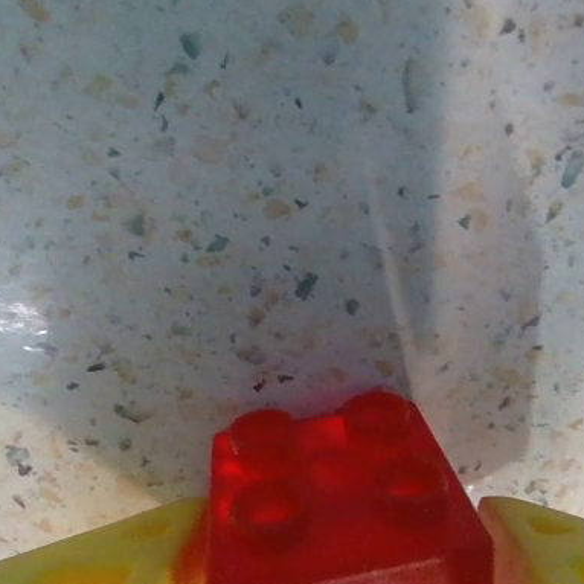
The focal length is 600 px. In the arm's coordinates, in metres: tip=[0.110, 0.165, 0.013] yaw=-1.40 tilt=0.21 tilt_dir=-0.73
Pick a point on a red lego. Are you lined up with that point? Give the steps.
Red lego: at (352, 546)
Going straight down, the gripper lands at: (348, 529)
Offset right in the picture ≈ -0.003 m
Offset up in the picture ≈ 0.013 m (measured in the arm's xy plane; from this camera angle, the point appears below the landing spot)
Picture right, in the arm's axes = (cos(yaw), sin(yaw)) = (cos(-1.40), sin(-1.40)) = (0.170, -0.985)
Picture up, in the arm's axes = (-sin(yaw), cos(yaw)) = (0.985, 0.170)
Move = offset right * picture right + offset up * picture up = -0.003 * (0.170, -0.985) + 0.013 * (0.985, 0.170) = (0.012, 0.005) m
Goal = tip + move = (0.110, 0.165) + (0.012, 0.005) = (0.122, 0.170) m
Length of the move = sqrt(0.012^2 + 0.005^2) = 0.013 m
Lined up (within 0.02 m)? 0.013 < 0.02, so yes
